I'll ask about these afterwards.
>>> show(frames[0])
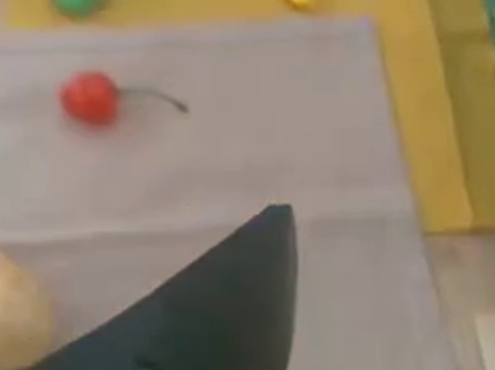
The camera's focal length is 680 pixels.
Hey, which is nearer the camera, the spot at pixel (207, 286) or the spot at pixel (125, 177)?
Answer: spot at pixel (207, 286)
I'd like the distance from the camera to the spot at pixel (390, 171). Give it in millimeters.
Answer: 316
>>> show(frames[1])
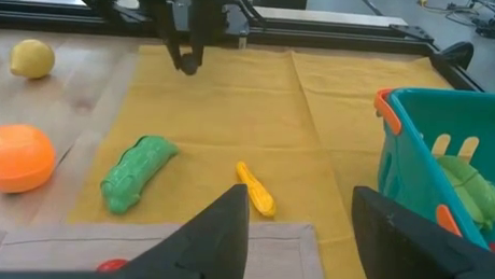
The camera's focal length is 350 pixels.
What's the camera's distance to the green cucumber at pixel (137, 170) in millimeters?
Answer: 288
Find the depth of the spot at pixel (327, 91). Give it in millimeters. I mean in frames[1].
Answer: 449
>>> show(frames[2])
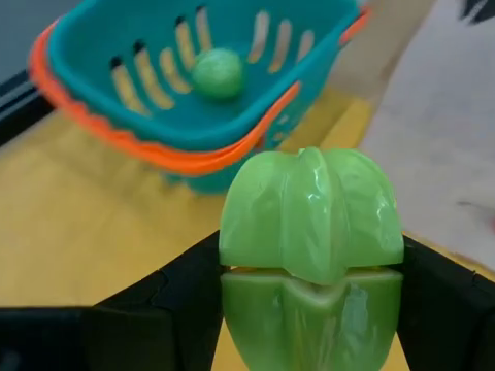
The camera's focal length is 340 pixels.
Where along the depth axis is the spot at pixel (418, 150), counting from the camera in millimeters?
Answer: 298
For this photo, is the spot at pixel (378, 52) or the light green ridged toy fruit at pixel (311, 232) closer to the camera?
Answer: light green ridged toy fruit at pixel (311, 232)
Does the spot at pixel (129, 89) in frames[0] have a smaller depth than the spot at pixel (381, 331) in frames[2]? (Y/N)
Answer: N
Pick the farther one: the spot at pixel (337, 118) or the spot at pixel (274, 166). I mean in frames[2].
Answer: spot at pixel (337, 118)
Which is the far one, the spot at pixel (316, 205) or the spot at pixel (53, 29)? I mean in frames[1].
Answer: spot at pixel (53, 29)
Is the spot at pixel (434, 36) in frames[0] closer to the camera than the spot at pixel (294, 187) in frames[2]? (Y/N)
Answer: N
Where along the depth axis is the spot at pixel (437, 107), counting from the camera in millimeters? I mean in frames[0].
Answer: 331
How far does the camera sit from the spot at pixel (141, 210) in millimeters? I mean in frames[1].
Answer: 282
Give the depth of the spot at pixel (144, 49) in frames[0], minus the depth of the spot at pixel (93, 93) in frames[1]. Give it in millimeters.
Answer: -69
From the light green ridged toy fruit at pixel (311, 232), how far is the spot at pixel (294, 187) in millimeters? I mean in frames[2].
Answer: 13
